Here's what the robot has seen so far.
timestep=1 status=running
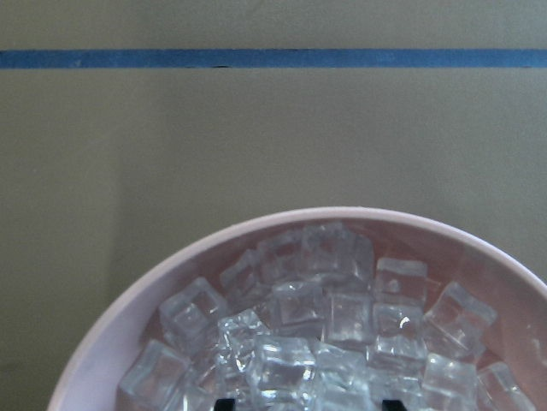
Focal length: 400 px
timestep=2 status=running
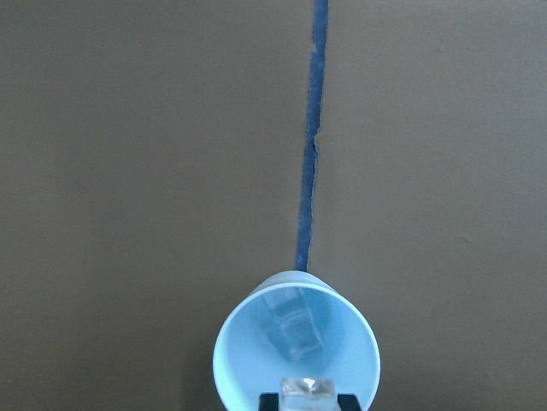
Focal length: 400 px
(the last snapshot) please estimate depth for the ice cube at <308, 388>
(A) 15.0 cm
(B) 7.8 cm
(A) 15.0 cm
